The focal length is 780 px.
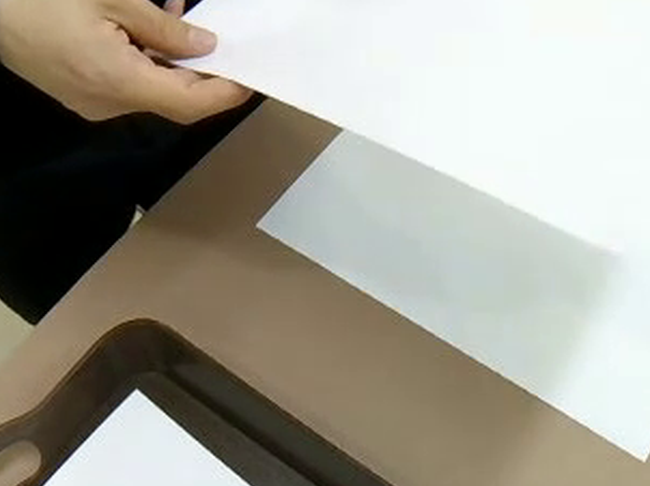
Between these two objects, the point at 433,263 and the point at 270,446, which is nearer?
the point at 270,446

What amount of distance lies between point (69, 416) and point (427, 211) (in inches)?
10.64

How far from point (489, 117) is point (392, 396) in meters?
0.19

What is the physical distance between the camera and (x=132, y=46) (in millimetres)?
387

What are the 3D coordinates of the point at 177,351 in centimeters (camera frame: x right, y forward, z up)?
(-8.7, 44.6, -6.2)

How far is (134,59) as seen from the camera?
1.213 feet

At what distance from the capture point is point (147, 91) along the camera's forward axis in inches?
14.68

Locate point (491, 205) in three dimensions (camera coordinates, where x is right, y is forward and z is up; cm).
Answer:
(11.6, 53.8, 2.8)

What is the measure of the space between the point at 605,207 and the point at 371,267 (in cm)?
22.7

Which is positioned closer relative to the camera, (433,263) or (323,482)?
(323,482)

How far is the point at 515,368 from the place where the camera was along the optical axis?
472 millimetres

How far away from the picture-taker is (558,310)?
0.49 m

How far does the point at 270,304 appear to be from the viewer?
489 millimetres

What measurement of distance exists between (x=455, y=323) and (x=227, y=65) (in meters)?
0.22

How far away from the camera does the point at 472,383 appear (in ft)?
1.52

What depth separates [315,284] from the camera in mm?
498

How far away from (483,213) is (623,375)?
0.15 meters

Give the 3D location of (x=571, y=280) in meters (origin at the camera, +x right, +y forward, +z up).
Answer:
(0.166, 0.508, -0.024)

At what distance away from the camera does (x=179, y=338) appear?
44.3cm

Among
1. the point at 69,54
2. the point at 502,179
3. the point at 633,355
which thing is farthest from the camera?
the point at 633,355

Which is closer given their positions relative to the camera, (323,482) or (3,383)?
(323,482)

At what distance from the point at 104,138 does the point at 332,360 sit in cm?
33.9

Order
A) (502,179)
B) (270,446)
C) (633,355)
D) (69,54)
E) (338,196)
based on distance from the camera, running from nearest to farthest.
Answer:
(502,179) < (69,54) < (270,446) < (633,355) < (338,196)
